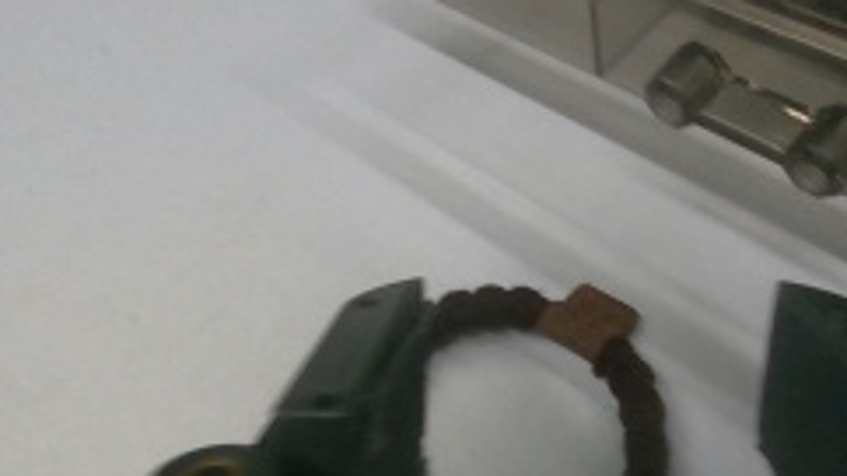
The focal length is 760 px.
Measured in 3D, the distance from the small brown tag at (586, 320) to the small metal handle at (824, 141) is 2 inches.
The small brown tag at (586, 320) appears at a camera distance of 6 inches.
